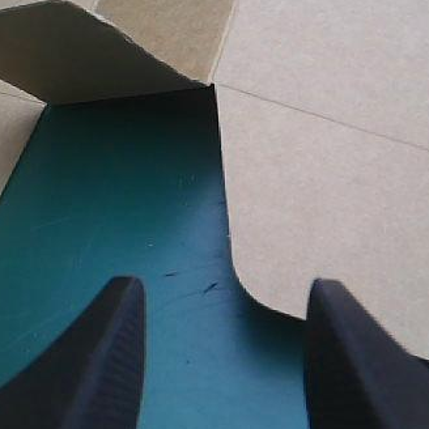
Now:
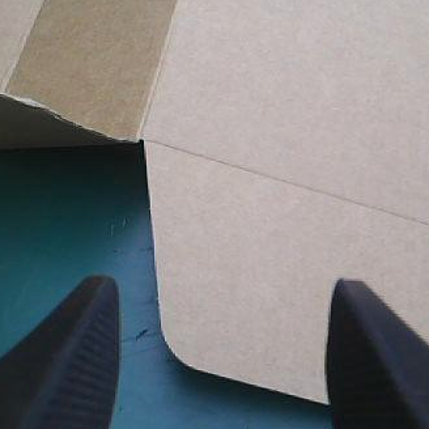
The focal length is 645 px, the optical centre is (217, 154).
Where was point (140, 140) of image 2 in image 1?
[211, 84]
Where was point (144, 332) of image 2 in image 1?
[213, 286]
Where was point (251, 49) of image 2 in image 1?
[328, 2]
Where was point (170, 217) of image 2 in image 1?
[243, 159]
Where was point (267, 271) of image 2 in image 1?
[348, 218]
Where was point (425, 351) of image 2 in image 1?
on the gripper
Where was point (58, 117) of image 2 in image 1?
[129, 39]
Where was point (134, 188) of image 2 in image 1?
[203, 143]
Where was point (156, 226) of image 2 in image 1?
[228, 166]
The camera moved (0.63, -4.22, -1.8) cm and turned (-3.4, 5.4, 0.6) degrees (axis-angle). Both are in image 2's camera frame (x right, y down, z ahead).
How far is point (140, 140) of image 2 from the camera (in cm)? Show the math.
In image 1: (211, 84)
Lens distortion: small
Corrected for the turn = (211, 84) rotated by (3.4, -5.4, -0.6) degrees = (149, 45)
Shift in y = 45 - 140 = -95 px
Pixels from centre = 45 - 154 = -109 px
Depth = (focal length × move down - pixels from centre × move ahead) / shift = (645 × (-4.22) - (-109) × (-1.8)) / (-95) = (-2721.9 - 196.2) / (-95) = -2918.1 / (-95) = 30.7 cm
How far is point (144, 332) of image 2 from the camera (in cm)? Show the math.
In image 1: (213, 286)
Lens distortion: small
Corrected for the turn = (213, 286) rotated by (3.4, -5.4, -0.6) degrees = (154, 247)
Shift in y = 247 - 332 = -85 px
Pixels from centre = 247 - 154 = 93 px
Depth = (focal length × move down - pixels from centre × move ahead) / shift = (645 × (-4.22) - 93 × (-1.8)) / (-85) = (-2721.9 - (-167.4)) / (-85) = -2554.5 / (-85) = 30.1 cm
